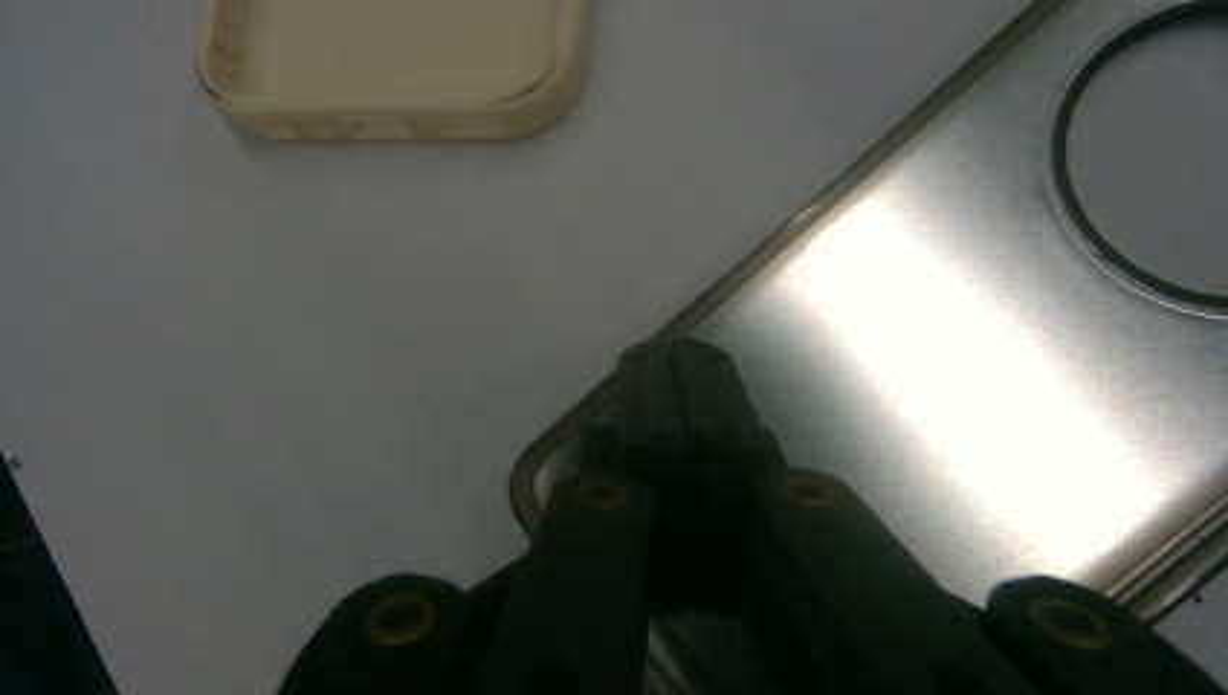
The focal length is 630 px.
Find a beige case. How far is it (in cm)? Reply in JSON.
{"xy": [322, 68], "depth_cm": 13.4}
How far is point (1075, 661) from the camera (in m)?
0.049
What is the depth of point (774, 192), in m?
0.116
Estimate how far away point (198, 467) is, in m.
0.127
